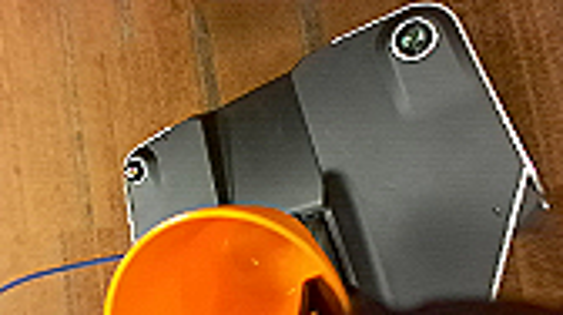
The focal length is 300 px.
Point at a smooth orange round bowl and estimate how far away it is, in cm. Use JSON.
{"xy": [226, 259], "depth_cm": 17.3}
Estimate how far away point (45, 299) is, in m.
1.20
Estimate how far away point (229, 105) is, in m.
0.57
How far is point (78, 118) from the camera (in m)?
1.08
